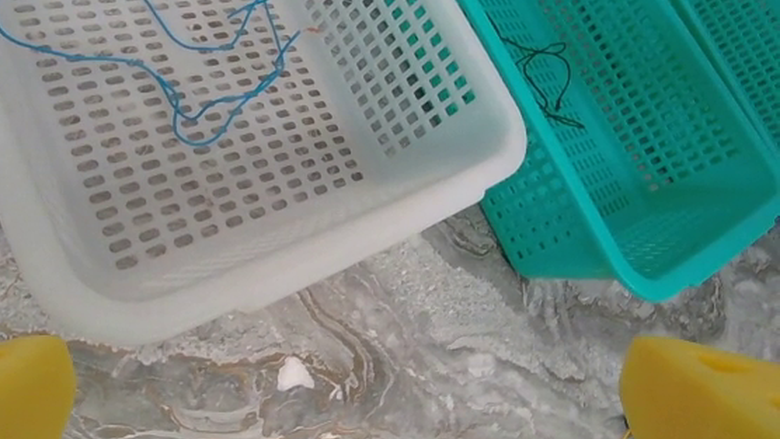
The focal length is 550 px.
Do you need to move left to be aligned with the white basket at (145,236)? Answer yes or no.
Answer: Yes.
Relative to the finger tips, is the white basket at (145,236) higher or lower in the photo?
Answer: Higher.
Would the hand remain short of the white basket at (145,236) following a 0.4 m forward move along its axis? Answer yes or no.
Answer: No.
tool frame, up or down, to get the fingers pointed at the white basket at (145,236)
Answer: Down.
